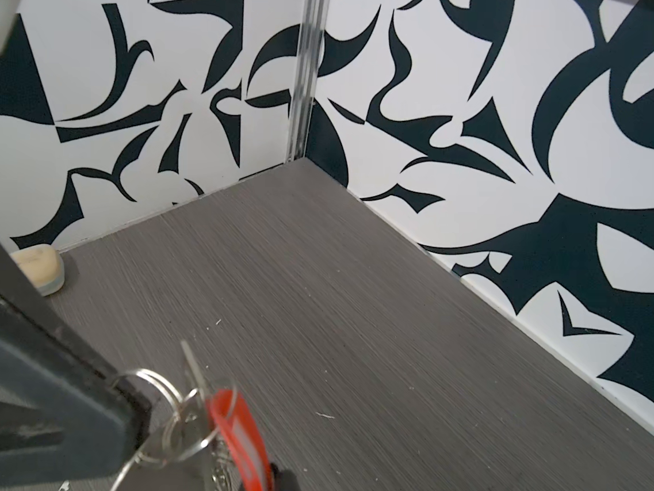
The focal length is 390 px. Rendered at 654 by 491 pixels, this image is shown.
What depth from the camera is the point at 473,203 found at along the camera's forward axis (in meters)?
0.66

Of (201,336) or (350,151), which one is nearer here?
(201,336)

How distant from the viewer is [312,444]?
0.44 m

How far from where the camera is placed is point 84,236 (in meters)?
0.65

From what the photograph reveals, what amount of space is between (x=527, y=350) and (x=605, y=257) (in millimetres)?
152

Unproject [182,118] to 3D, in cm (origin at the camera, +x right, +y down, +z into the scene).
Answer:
(-26.3, -21.1, 67.2)

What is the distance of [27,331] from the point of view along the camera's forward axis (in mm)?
79

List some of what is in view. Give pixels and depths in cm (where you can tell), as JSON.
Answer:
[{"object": "keyring", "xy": [167, 392]}, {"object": "red key", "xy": [248, 459], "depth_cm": 8.0}]

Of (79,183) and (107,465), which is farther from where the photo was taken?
(79,183)

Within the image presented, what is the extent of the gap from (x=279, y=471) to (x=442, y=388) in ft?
1.60

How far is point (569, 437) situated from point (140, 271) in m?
0.62

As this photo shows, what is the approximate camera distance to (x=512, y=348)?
602mm

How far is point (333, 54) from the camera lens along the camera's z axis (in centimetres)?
76.0

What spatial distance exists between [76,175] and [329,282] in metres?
0.44

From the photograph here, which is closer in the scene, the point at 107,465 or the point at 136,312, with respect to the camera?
the point at 107,465

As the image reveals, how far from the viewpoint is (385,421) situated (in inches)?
18.87

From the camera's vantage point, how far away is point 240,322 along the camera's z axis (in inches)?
21.01

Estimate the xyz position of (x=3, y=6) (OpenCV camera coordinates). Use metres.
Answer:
(-0.079, -0.055, 0.087)
